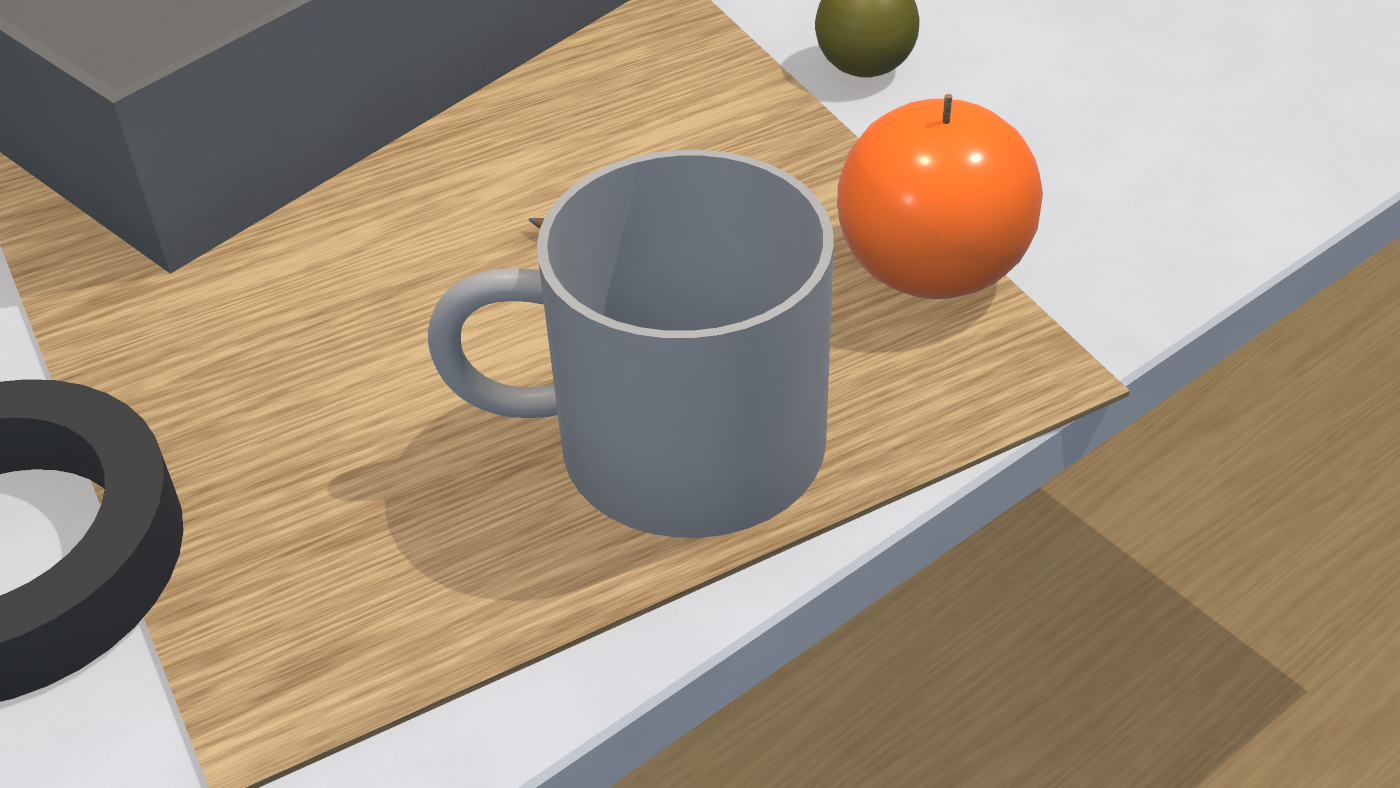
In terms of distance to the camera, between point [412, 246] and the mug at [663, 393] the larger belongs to point [412, 246].
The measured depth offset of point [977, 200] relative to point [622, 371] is 75 millimeters.
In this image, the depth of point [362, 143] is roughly 645 millimeters.
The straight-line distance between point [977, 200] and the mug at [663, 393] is 140 millimeters.
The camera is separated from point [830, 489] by 517 millimeters.
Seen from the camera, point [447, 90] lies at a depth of 667 millimeters.
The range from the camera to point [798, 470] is 505 millimeters.
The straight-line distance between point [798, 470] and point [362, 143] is 247 millimeters.
